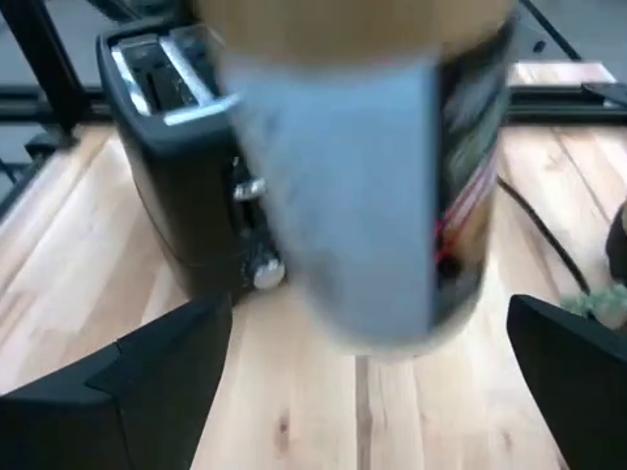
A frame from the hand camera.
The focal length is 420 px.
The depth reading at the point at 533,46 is 243 centimeters.
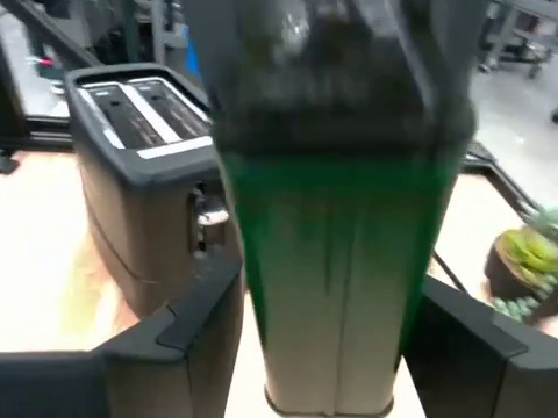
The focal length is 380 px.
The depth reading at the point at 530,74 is 377 centimeters.
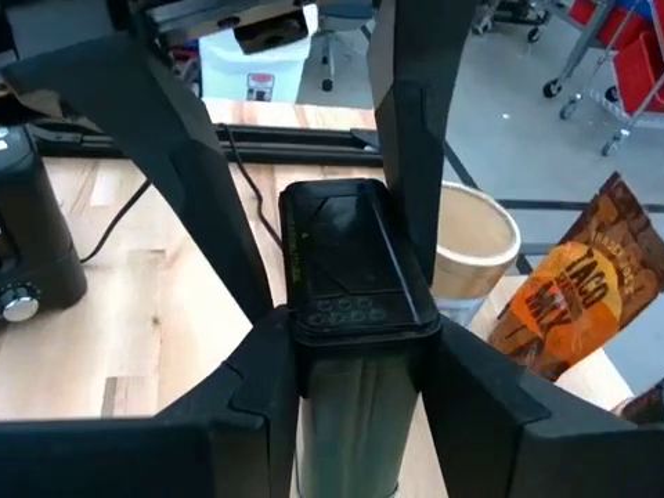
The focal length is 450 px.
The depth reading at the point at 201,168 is 10 centimeters.
